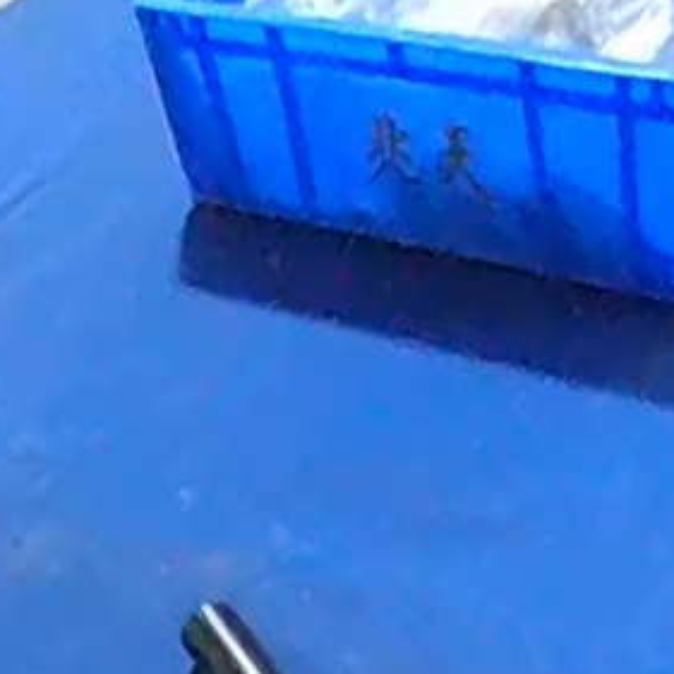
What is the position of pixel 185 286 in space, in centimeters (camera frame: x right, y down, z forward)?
(-8.0, -2.6, 79.4)

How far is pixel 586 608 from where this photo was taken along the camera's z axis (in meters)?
0.569

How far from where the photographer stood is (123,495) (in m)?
0.650

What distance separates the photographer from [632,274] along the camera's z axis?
2.282 ft

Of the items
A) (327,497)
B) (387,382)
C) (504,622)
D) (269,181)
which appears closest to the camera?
(504,622)

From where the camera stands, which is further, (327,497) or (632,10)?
(632,10)

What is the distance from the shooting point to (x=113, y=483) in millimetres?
657

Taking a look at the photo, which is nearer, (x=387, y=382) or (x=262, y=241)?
(x=387, y=382)

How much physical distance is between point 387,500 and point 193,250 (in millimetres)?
245

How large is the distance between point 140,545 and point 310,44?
26.3cm

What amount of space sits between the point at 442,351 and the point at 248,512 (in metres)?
0.141

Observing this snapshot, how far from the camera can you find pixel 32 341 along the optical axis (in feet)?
2.530

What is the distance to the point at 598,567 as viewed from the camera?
578 mm

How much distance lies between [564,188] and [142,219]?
0.825 feet

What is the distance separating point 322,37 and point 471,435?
210 millimetres

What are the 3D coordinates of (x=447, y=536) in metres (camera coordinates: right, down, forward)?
(0.046, 0.083, 0.606)

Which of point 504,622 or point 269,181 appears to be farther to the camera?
point 269,181

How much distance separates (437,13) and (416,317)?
0.172 meters

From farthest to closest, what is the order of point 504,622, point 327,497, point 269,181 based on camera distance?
point 269,181, point 327,497, point 504,622

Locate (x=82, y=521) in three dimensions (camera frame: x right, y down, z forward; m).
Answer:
(-0.111, 0.081, 0.642)

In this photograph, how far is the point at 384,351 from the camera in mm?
716

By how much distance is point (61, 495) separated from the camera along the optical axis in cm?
65.7

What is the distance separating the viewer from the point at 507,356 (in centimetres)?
69.8
